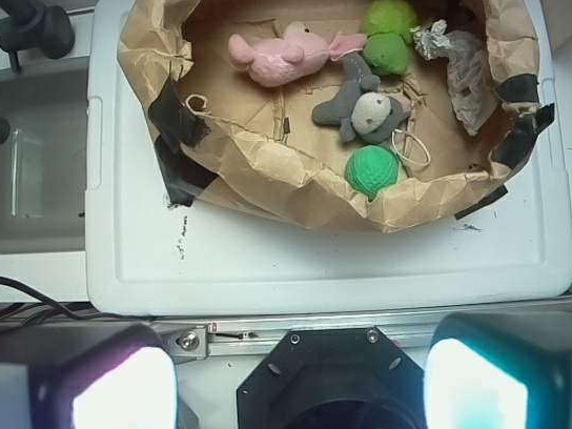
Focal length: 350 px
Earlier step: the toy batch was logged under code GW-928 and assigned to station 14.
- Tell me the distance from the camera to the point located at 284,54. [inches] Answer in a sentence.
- The point located at 284,54 lies at roughly 10.5 inches from the camera.
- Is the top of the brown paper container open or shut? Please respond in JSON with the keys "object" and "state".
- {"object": "brown paper container", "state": "open"}
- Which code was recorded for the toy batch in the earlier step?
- GW-928
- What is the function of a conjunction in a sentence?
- A conjunction joins words, phrases or clauses together.
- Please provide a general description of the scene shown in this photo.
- A brown paper container with dark tape on its edges rests on a white plastic surface. Inside it are a pink plush toy, a grey plush toy with a pale face, green balls and a crumpled whitish wrapper. Parts of the robotic equipment, including a dark bracket and two brightly glowing areas, appear along the bottom of the photo.
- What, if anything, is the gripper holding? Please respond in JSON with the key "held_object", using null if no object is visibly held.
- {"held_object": null}
